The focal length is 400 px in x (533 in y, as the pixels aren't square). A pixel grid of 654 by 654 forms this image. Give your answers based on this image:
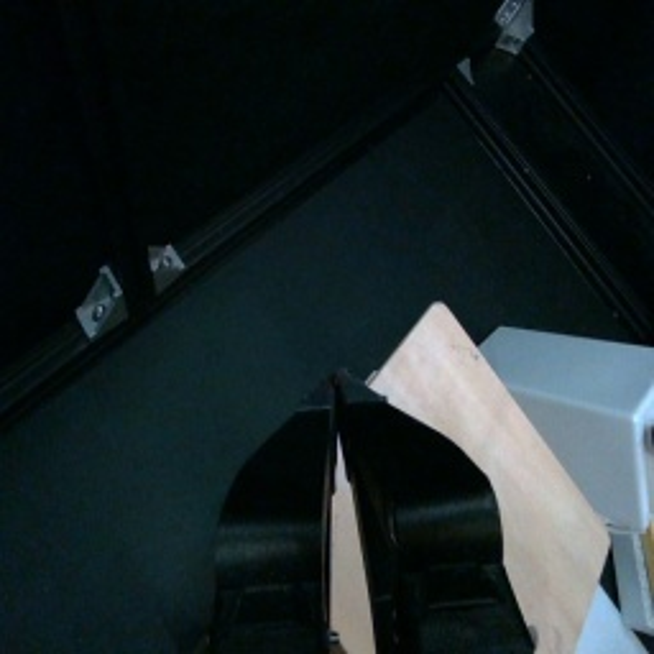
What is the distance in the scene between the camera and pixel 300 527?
2.80 inches

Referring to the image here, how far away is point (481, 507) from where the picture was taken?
72 millimetres

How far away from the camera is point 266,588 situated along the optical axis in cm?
7.0

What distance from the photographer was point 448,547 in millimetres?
71

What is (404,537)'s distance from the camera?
0.231 feet

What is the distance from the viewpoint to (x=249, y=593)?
0.070m

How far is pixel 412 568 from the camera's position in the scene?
0.232 feet
